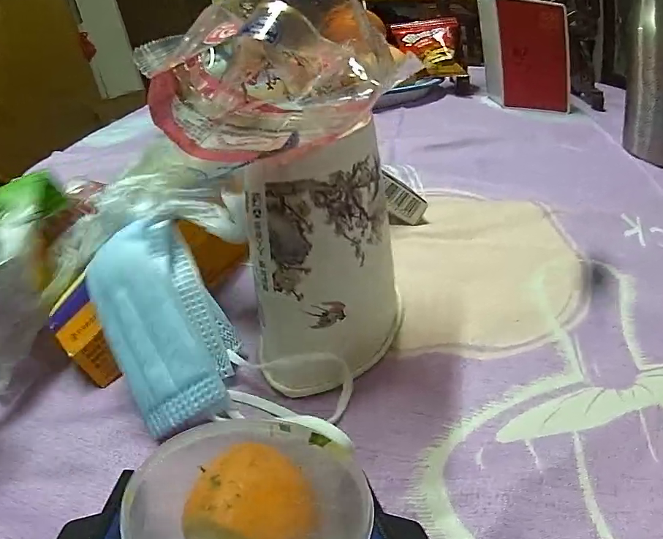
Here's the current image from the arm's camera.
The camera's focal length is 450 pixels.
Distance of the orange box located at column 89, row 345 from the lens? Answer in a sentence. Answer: That's 15.0 cm.
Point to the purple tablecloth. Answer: column 498, row 528
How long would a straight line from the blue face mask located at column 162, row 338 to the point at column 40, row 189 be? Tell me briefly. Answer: ~9.6 cm
